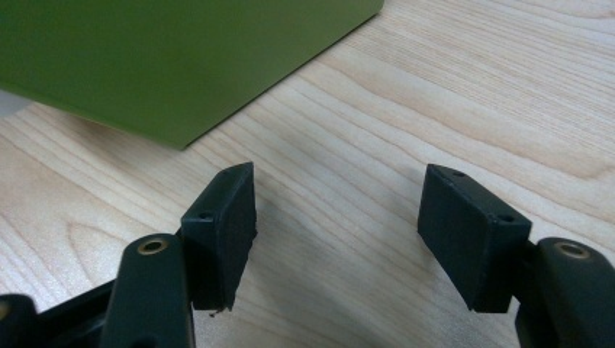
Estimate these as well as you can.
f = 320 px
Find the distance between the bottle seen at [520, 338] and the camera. I can't see the bottle here.
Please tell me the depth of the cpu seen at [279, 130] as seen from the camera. No cpu in view, so I can't say.
Would the green box seen at [160, 60] be farther from the viewpoint than the point at [372, 99]? no
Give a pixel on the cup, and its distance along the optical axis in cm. I don't see any cup in this image.
